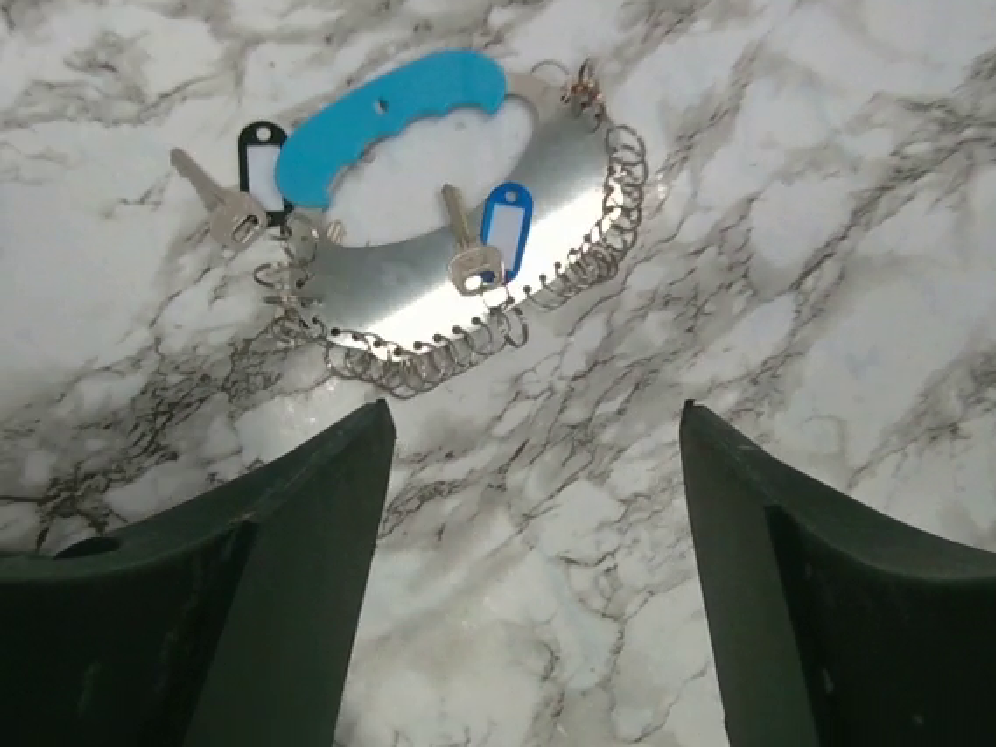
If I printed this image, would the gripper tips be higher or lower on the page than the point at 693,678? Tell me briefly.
The gripper tips are higher in the image.
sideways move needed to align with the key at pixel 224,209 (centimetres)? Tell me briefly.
14.5 cm to the left, roughly.
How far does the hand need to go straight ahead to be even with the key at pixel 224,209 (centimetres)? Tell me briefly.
That'd be 15.7 cm.
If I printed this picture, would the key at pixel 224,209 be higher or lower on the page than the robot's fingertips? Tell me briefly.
In the picture, the key at pixel 224,209 appears higher than the robot's fingertips.
